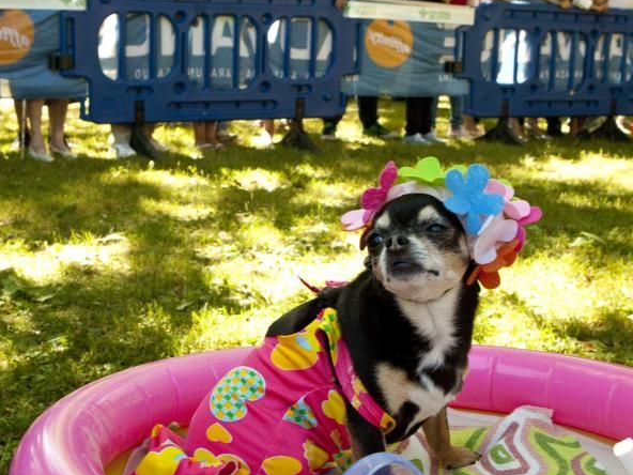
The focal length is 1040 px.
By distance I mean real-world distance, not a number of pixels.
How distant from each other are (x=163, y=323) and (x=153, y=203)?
2301 millimetres

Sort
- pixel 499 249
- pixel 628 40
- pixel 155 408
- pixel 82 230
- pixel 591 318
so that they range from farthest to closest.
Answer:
pixel 628 40 > pixel 82 230 > pixel 591 318 > pixel 155 408 > pixel 499 249

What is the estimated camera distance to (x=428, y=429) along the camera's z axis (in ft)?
10.9

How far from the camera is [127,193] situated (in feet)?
23.7

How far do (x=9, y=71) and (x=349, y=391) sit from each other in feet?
20.7

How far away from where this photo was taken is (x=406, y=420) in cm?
287

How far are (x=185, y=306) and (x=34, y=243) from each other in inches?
54.5

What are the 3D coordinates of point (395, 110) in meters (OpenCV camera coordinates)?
(1.05, -1.70, 13.88)

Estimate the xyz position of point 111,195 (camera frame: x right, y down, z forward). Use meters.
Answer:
(-1.41, -0.29, 7.14)

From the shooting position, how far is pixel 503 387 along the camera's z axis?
3.69m

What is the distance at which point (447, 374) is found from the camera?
9.33ft

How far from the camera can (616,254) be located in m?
6.21

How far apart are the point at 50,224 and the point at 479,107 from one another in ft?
19.1

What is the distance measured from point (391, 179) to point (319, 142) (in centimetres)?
720

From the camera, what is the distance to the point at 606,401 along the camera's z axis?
136 inches

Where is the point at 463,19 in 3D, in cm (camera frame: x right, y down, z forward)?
(152, -224, 1066)

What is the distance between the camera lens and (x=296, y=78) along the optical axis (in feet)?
31.6

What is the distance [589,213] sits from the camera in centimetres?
725

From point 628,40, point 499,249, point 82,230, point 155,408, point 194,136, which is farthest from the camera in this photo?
point 628,40

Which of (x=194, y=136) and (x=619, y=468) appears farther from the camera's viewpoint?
(x=194, y=136)

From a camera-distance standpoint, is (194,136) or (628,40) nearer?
(194,136)

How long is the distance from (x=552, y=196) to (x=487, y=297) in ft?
9.00

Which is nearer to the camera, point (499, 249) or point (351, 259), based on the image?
point (499, 249)
